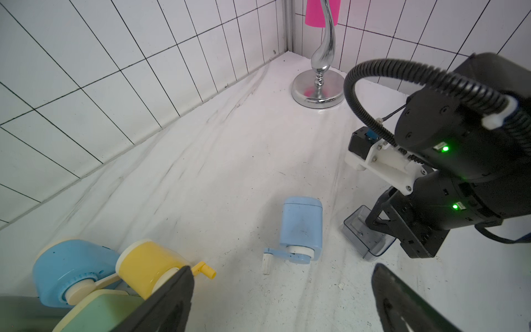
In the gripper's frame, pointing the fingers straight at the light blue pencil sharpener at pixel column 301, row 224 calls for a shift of 1.3 inches to the right and 2.9 inches down.
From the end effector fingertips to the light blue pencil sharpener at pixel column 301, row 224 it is 5.4 inches.
